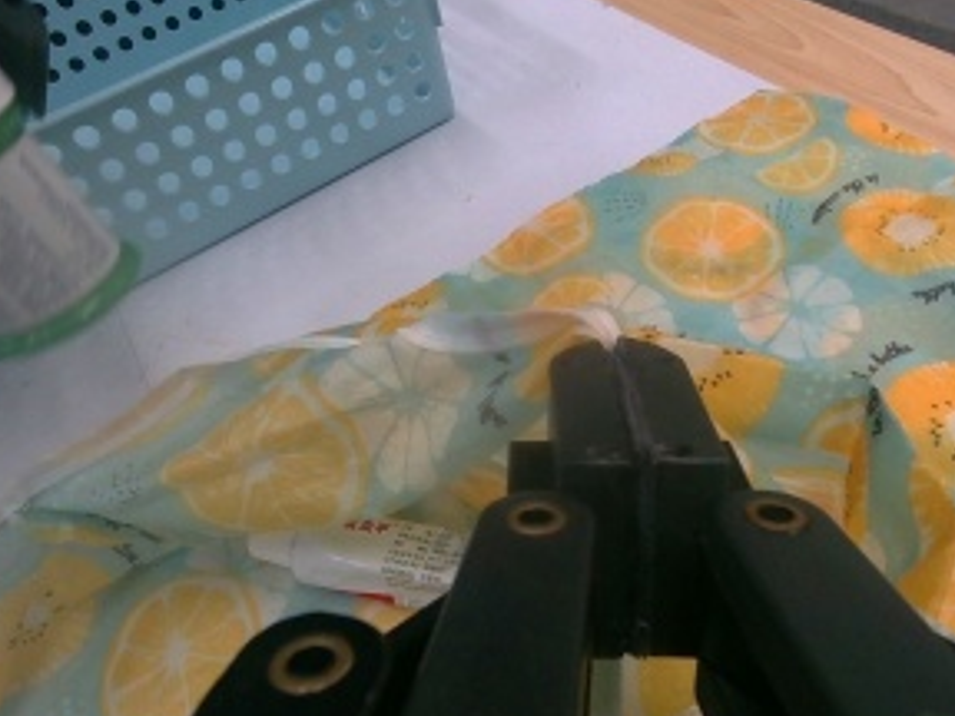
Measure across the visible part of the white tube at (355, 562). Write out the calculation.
Real size ≈ 2.1 cm
Edges: (353, 590), (359, 520)
Size in pixels = √((359 − 353)² + (590 − 520)²) = 70 px
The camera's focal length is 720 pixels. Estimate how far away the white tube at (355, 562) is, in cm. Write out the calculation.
Distance = focal length × real size ÷ size in pixels = 720 × 2.1 ÷ 70 = 21.6 cm
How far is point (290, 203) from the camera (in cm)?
33.4
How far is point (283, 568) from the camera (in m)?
0.220
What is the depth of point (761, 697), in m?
0.064
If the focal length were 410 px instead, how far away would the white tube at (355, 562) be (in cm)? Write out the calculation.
Distance = focal length × real size ÷ size in pixels = 410 × 2.1 ÷ 70 = 12.3 cm
